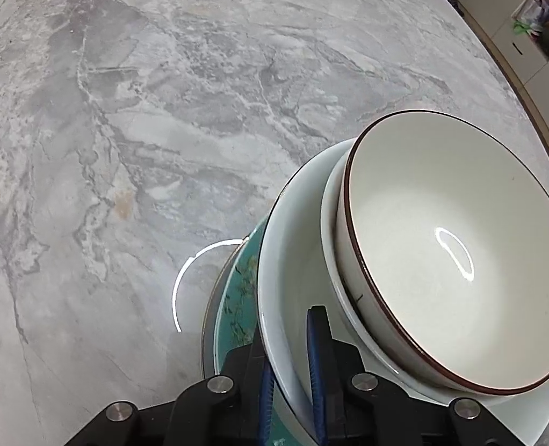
Guess how far the pale deep plate at (280, 277) is from the lens.
=> Somewhere near 11.7 centimeters.
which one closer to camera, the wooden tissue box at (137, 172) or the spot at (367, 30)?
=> I'd need a view that shows the wooden tissue box, and this one doesn't.
